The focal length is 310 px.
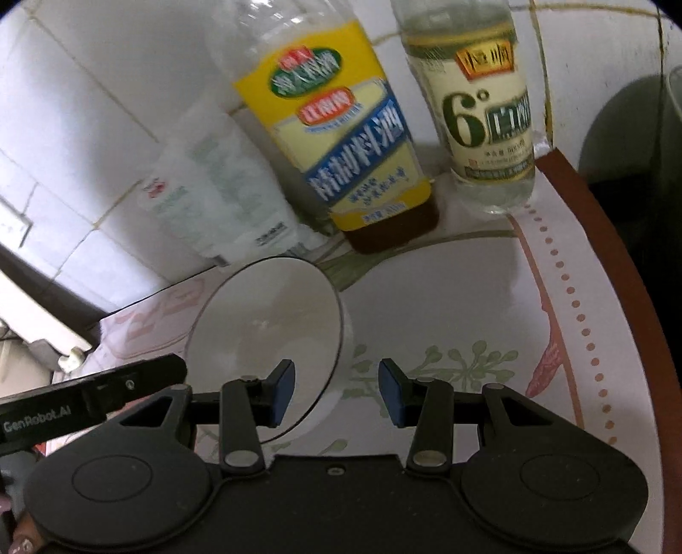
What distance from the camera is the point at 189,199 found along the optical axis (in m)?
0.224

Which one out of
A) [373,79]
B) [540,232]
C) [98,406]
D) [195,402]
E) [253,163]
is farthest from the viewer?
[253,163]

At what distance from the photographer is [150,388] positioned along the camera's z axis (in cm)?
14.6

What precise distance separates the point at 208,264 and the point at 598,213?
38.1 cm

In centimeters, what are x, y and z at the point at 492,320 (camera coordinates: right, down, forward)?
(9.5, 1.5, 17.7)

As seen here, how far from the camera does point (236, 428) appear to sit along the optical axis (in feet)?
0.222

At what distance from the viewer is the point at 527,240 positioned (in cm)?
18.7

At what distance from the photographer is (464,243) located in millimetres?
210

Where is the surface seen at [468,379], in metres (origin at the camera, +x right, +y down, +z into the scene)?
(0.077, 0.048, 0.169)

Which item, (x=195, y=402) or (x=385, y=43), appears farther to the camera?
(x=385, y=43)

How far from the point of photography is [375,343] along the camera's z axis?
20.8cm

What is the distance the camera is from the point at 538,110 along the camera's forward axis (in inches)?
7.28

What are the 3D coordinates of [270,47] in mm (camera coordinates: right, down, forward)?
(-31, -121, 118)

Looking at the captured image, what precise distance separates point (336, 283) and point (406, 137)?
0.400 ft

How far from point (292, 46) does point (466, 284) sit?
17.3 cm

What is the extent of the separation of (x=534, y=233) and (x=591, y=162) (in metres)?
0.140

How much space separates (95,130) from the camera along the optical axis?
0.185m

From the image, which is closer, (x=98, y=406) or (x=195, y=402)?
(x=195, y=402)

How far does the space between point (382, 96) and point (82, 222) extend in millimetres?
339

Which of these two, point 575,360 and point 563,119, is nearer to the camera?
point 575,360

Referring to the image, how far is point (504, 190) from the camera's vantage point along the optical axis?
0.611ft

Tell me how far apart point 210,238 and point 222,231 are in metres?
0.013

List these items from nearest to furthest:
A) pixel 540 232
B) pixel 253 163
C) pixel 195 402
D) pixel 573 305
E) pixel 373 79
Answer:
pixel 195 402, pixel 373 79, pixel 573 305, pixel 540 232, pixel 253 163
